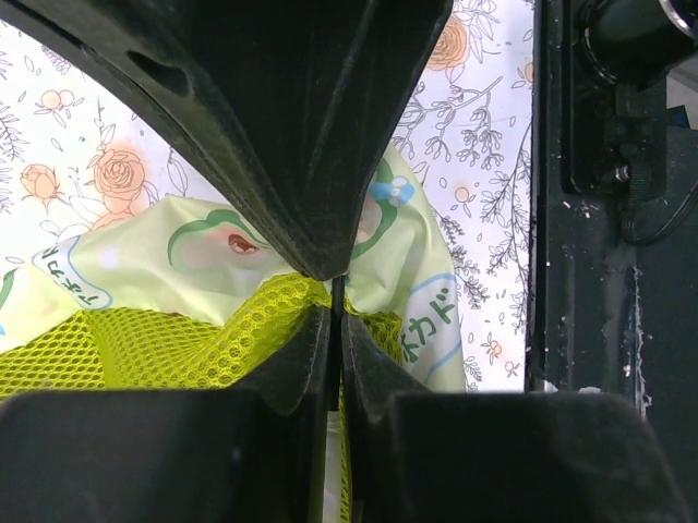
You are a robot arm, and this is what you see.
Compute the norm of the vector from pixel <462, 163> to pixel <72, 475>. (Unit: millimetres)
around 260 millimetres
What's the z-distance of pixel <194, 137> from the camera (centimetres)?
around 7.8 centimetres
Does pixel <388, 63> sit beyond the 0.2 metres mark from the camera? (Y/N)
N
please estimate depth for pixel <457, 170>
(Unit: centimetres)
around 25.9 centimetres
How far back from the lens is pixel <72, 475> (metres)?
around 0.030 metres
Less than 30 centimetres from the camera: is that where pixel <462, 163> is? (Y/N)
Y
